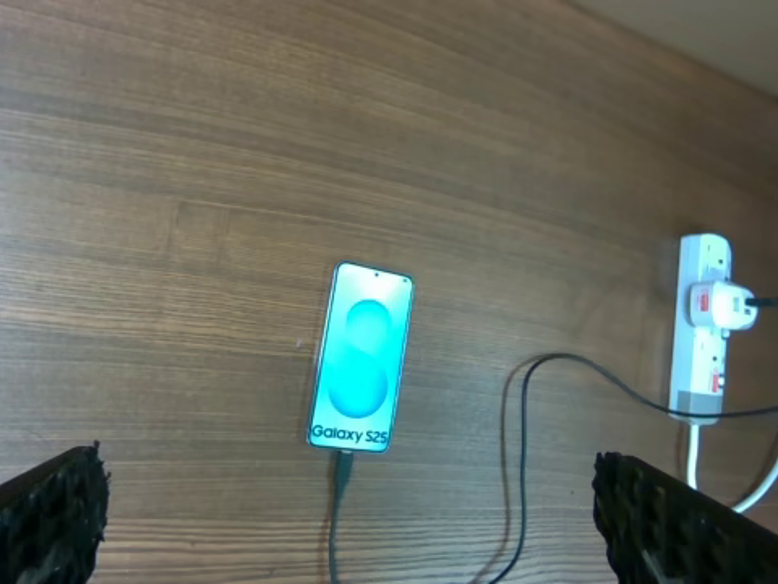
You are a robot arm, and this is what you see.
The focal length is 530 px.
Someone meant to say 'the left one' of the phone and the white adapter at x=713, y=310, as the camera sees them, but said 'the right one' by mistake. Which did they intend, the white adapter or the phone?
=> The phone.
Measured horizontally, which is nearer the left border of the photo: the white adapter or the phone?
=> The phone.
